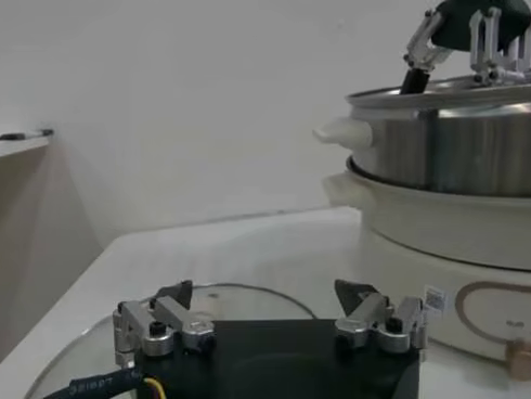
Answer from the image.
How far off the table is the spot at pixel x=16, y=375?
Its height is 0.0 cm.

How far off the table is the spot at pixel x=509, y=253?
Its height is 10.4 cm.

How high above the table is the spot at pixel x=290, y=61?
It's 27.8 cm up.

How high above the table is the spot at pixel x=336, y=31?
Its height is 31.6 cm.

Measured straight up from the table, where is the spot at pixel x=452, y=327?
Its height is 3.3 cm.

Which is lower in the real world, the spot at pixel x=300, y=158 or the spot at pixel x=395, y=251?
The spot at pixel x=395, y=251 is lower.

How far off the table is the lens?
It's 23.8 cm up.

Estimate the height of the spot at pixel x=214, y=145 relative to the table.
It's 15.1 cm up.

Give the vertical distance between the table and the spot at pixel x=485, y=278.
It's 8.2 cm up.

